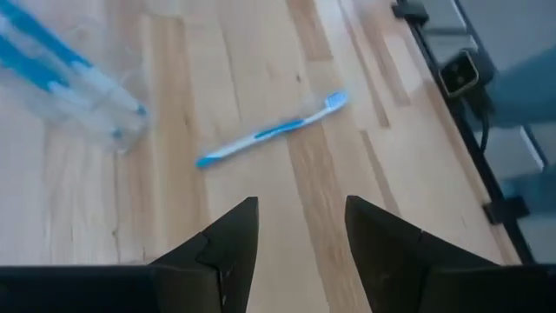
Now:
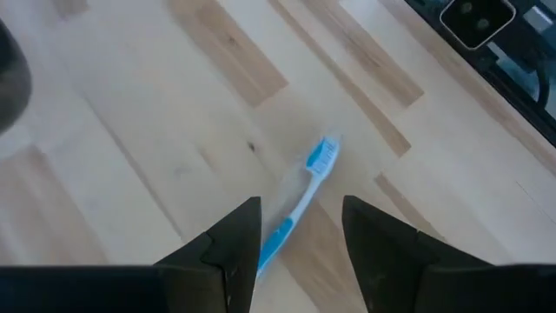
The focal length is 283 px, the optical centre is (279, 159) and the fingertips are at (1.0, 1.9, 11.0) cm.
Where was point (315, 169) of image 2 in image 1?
[329, 103]
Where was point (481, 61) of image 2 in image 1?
[454, 107]
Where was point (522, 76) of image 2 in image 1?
[474, 121]
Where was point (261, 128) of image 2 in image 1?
[307, 71]
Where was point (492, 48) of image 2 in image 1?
[462, 100]
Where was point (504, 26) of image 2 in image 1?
[470, 84]
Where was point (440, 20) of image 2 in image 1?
[438, 72]
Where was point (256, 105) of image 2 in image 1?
[311, 61]
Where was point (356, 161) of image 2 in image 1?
[353, 115]
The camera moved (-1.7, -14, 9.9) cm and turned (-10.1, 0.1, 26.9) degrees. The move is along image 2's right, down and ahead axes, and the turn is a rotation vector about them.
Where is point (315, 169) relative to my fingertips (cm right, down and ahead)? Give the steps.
Match in image 1: (329, 103)
Lens distortion: small
With the camera's turn undone = (329, 103) rotated by (10.1, -0.1, -26.9) degrees = (287, 33)
Parallax in y = 33 − 169 = -136 px
Pixels from centre = 33 − 159 = -126 px
Depth = (focal length × move down − pixels from centre × move ahead) / parallax = (283 × (-14) − (-126) × 9.9) / (-136) = (-3962 − (-1247.4)) / (-136) = -2714.6 / (-136) = 20.0 cm
Right of the camera = (x − centre x) × depth / focal length = (315 − 279) × 20.0 / 283 = 2.5 cm
Down from the camera = (y − centre y) × depth / focal length = (169 − 159) × 20.0 / 283 = 0.7 cm
From the fingertips = (right, down, depth) − fingertips = (2.5, 0.7, 20.0) − (1.0, 1.9, 11.0) = (1.5, -1.2, 9.0) cm
Is that point where the fingertips would close? no
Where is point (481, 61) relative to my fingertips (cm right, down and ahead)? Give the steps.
Match in image 1: (454, 107)
Lens distortion: small
With the camera's turn undone = (454, 107) rotated by (10.1, -0.1, -26.9) degrees = (409, -26)
Parallax in y = -26 − 61 = -87 px
Pixels from centre = -26 − 159 = -185 px
Depth = (focal length × move down − pixels from centre × move ahead) / parallax = (283 × (-14) − (-185) × 9.9) / (-87) = (-3962 − (-1831.5)) / (-87) = -2130.5 / (-87) = 24.5 cm
Right of the camera ≈ 17.8 cm
Down from the camera ≈ -8.6 cm
From the fingertips = (right, down, depth) − fingertips = (17.8, -8.6, 24.5) − (1.0, 1.9, 11.0) = (16.8, -10.5, 13.5) cm
Is that point where the fingertips would close? no
